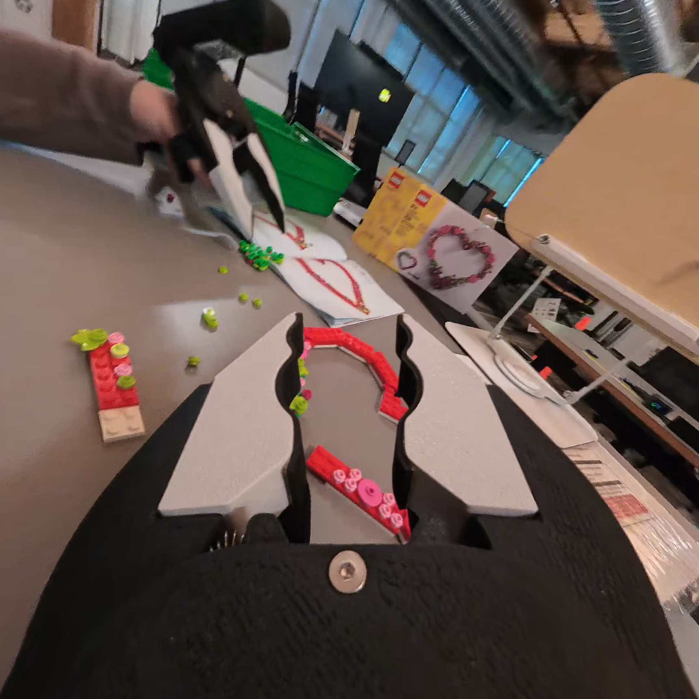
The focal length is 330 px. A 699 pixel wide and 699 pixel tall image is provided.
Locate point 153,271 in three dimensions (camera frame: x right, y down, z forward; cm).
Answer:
(-15.5, -6.2, 25.8)

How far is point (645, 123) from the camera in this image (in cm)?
38.0

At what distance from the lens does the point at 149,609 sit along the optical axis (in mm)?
47

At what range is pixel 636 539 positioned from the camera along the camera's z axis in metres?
0.30

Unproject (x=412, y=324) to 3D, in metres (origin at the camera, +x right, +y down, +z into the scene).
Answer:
(0.024, -0.009, 0.124)

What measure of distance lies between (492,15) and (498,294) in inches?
144.01

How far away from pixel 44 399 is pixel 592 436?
55.7 centimetres

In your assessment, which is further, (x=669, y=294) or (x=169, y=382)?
(x=669, y=294)

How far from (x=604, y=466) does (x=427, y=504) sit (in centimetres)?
45.2

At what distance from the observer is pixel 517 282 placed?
402.3cm

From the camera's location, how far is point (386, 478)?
21.6 centimetres

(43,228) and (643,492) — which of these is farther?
(643,492)

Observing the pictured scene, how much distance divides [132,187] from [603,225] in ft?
1.77

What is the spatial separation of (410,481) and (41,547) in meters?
0.14

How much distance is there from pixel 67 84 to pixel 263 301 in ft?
0.78

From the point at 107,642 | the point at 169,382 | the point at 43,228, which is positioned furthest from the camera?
the point at 43,228

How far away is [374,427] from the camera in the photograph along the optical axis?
9.80 inches

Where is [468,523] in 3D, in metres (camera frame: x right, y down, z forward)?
(0.023, 0.034, 0.064)

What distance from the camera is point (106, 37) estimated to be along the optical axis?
4692 mm

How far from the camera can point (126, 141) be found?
0.31 metres

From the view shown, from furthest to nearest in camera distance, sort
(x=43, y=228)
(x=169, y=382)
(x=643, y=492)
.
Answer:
(x=643, y=492)
(x=43, y=228)
(x=169, y=382)

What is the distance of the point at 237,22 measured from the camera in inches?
10.18

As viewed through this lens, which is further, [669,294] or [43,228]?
[669,294]
